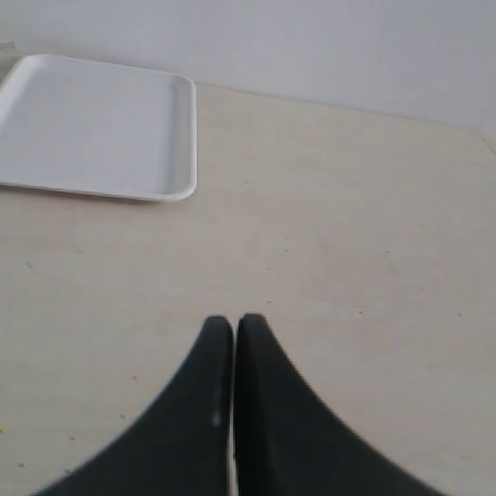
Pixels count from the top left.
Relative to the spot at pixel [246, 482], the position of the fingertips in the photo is higher.
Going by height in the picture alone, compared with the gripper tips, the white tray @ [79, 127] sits higher.
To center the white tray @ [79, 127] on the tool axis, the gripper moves 15.0 cm left and 3.7 cm down.
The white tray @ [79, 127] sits 44.9 cm from the gripper's fingertips.
